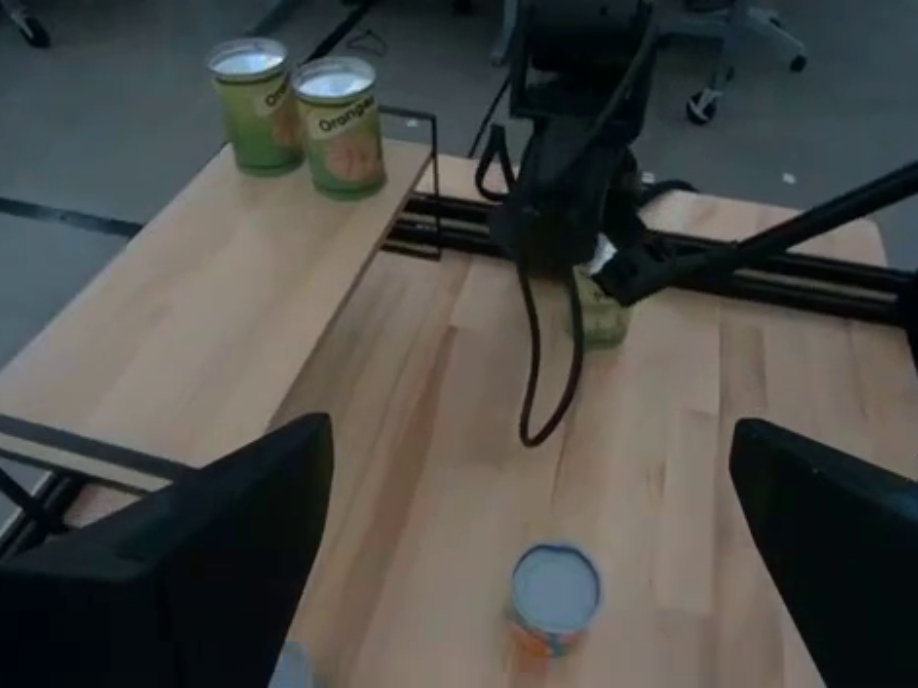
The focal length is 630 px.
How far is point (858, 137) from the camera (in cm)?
249.8
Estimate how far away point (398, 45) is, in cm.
298.4
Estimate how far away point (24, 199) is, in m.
2.208
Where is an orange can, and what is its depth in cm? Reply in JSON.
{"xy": [554, 601], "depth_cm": 42.8}
